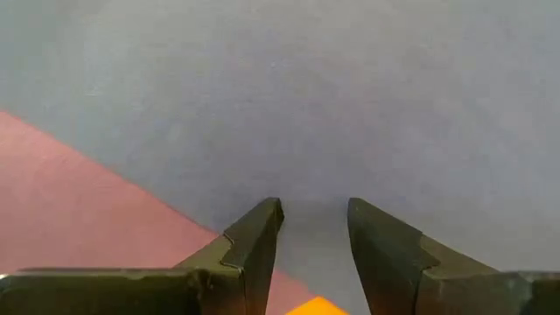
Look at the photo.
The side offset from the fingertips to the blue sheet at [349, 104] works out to 14 mm to the right.
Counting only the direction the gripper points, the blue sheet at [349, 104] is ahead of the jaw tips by 7 mm.
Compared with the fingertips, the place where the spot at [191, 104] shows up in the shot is higher.
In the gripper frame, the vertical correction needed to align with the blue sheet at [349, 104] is 39 mm up.
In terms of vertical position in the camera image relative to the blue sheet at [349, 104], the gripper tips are further down.
